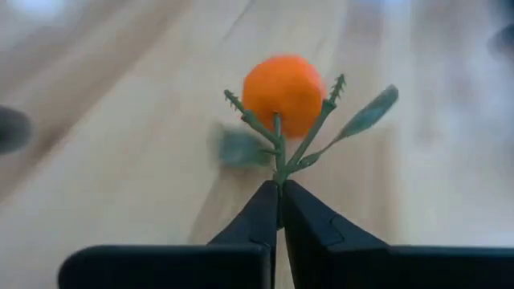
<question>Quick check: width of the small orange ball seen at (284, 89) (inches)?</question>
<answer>1.6 in</answer>
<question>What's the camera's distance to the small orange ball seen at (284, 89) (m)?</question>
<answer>0.124 m</answer>
